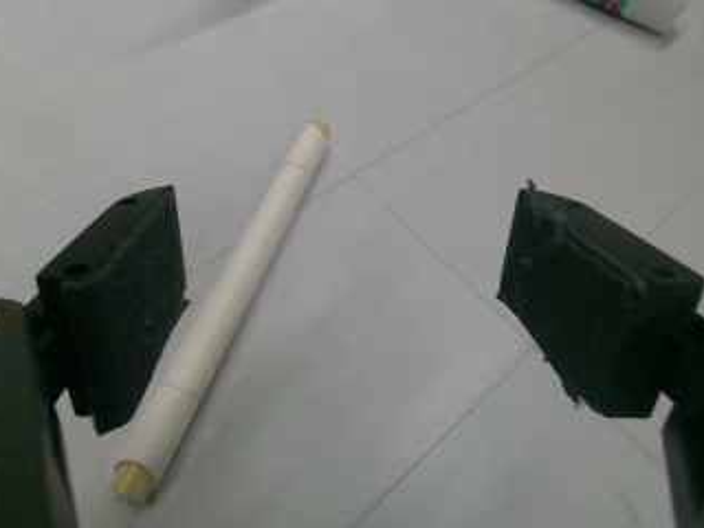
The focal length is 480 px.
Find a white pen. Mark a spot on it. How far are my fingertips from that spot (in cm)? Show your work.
Where the fingertips would meet: at (333, 243), depth ≈ 10.8 cm
White pen: at (232, 298), depth ≈ 15.0 cm
Ahead = object depth − fingertip depth = 15.0 − 10.8 = 4.2 cm
Right of the fingertips ≈ -3.0 cm
Down from the fingertips ≈ 1.5 cm
Straight-line distance = √(ahead² + right² + down²) = √(4.2² + (-3.0)² + 1.5²) = 5.4 cm
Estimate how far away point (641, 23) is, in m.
0.255
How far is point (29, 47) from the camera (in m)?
0.219
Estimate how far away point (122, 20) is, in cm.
23.4
